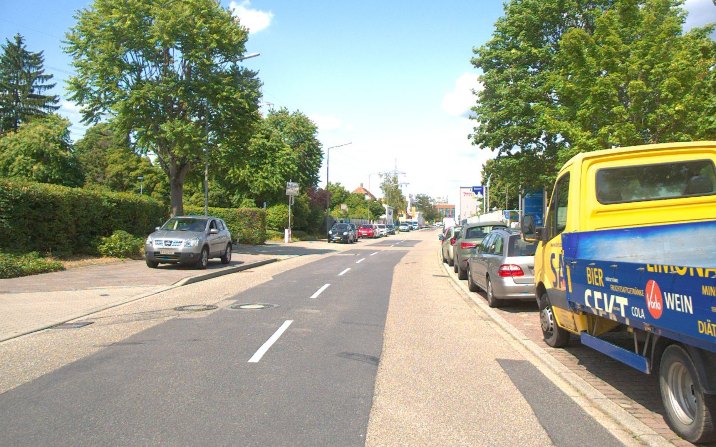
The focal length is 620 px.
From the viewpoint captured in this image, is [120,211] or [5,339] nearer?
[5,339]

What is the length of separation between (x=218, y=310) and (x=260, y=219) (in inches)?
1105

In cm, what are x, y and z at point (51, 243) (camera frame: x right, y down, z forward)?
(-1107, 68, 2251)

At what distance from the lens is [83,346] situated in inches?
320

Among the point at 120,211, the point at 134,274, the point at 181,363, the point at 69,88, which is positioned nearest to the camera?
the point at 181,363

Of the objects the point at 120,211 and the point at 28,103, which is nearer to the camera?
the point at 120,211

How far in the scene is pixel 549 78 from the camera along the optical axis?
69.8 feet

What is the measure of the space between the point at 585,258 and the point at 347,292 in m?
7.87

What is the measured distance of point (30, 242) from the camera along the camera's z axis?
61.6ft

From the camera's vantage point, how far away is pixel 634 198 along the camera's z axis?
6837 mm

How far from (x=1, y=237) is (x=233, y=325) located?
11746mm

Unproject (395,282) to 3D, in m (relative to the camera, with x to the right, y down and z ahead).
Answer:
(1.01, 1.53, 16.77)

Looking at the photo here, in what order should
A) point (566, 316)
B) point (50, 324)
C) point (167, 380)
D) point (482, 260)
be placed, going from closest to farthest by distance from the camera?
point (167, 380), point (566, 316), point (50, 324), point (482, 260)

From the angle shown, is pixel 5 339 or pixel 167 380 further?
pixel 5 339

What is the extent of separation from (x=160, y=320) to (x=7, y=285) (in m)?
6.16

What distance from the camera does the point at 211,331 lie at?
29.4 feet

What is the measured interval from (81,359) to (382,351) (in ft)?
11.5

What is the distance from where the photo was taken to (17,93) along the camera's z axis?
219ft

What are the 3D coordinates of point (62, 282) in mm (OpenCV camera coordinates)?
(-7110, 1347, 15049)

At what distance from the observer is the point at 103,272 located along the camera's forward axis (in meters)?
17.9

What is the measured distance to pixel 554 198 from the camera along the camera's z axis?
7712mm

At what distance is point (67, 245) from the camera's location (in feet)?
68.2

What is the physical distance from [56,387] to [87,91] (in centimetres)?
2462
